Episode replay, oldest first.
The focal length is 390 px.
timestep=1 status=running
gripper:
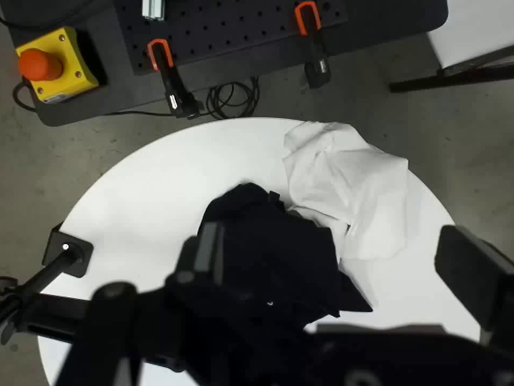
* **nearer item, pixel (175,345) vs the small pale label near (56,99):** pixel (175,345)
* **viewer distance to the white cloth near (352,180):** 689 mm
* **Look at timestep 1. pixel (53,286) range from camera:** 809 mm
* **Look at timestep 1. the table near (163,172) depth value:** 754 mm
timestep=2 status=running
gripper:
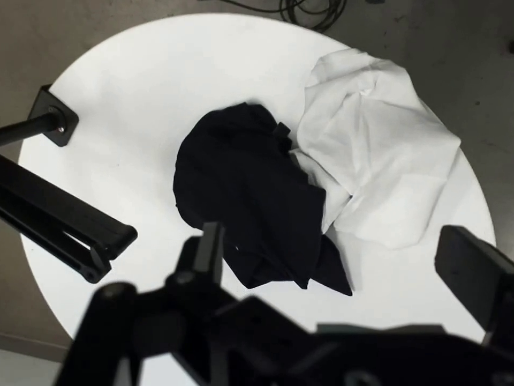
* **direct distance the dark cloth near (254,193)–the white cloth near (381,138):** 192 mm
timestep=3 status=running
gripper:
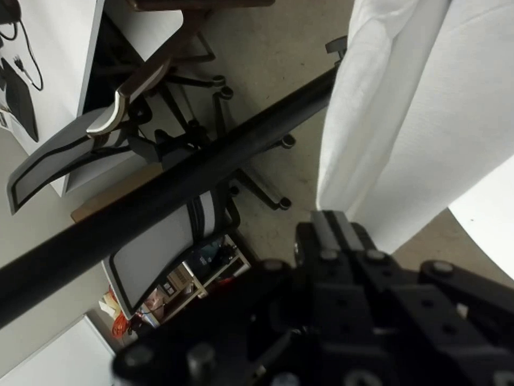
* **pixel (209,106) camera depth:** 2245 mm
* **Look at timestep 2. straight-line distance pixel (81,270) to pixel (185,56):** 353 mm
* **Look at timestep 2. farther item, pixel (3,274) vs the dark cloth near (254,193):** pixel (3,274)
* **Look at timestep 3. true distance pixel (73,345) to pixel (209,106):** 1471 mm
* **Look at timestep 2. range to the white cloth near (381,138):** 522 mm
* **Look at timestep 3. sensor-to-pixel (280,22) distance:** 1735 mm
